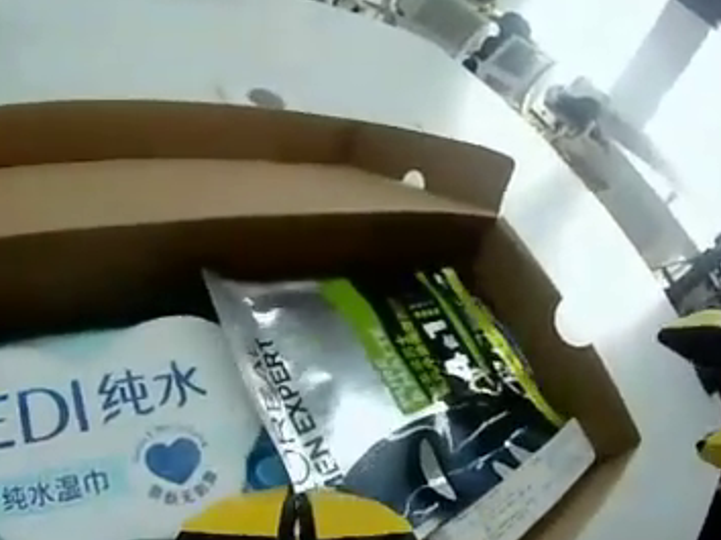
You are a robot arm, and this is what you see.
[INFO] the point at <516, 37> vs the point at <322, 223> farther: The point at <516, 37>.
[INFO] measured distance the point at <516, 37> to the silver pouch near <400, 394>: 117.0 inches.
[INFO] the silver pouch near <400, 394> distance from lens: 6.4 inches.
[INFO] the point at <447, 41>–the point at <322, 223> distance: 107.7 inches.
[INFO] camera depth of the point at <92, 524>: 3.3 inches.
